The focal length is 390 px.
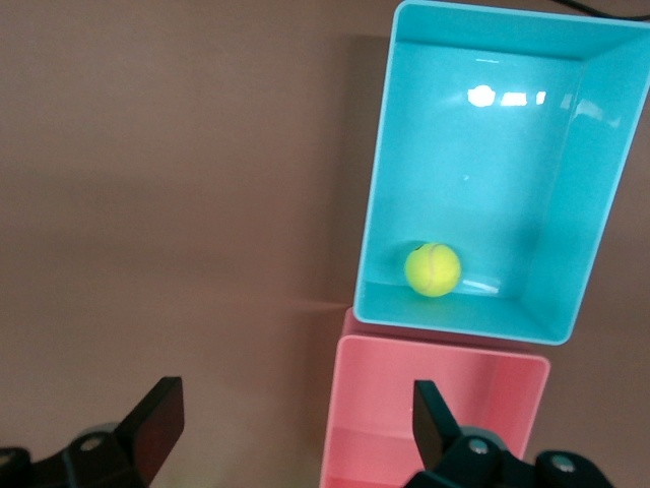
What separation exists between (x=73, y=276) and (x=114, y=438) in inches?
20.69

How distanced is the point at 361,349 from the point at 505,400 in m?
0.203

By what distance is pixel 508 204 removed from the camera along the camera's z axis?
0.495 meters

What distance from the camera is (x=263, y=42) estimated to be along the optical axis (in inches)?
17.92

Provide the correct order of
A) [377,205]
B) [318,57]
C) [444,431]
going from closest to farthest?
1. [444,431]
2. [318,57]
3. [377,205]

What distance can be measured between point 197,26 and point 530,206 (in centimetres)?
45.9

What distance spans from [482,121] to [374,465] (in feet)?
1.705

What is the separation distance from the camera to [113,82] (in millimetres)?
475

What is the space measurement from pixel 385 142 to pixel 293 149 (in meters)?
0.114

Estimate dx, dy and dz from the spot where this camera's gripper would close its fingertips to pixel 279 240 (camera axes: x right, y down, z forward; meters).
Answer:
(-0.052, -0.067, 0.354)

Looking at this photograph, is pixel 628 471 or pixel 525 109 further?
pixel 628 471

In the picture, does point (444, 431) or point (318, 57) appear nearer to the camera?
point (444, 431)

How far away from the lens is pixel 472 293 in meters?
0.530

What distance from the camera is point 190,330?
55.9 centimetres

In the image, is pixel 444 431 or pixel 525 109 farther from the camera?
pixel 525 109

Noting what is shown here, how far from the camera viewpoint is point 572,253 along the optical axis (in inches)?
17.19

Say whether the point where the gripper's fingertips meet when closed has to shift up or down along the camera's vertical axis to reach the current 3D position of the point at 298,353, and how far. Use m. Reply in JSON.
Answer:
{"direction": "down", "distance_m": 0.094}

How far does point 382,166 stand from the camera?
0.490 meters

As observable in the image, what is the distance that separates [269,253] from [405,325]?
0.201 metres

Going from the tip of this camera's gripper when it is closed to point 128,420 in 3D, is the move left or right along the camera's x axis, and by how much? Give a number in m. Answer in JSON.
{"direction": "left", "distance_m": 0.050}

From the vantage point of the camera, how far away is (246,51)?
1.505ft

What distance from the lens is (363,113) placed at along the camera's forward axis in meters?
0.471

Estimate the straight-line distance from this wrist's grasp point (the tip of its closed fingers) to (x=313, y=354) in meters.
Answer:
0.408

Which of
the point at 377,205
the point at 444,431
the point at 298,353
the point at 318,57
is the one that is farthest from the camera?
the point at 298,353

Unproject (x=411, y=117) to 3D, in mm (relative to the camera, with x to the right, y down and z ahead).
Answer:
(102, -154, 472)

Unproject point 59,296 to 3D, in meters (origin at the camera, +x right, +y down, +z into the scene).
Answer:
(-0.381, 0.072, 0.554)

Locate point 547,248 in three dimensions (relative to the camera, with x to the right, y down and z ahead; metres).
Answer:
(0.271, 0.004, 0.481)
